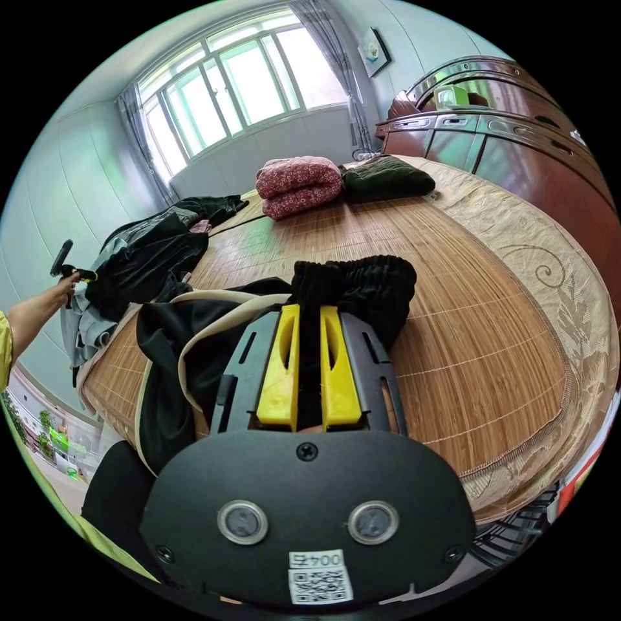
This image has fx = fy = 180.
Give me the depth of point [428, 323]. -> 8.2 in
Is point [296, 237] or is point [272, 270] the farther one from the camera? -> point [296, 237]
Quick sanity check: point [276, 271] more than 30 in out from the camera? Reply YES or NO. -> NO
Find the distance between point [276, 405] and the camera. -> 2.5 in
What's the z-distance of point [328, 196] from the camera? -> 21.2 in
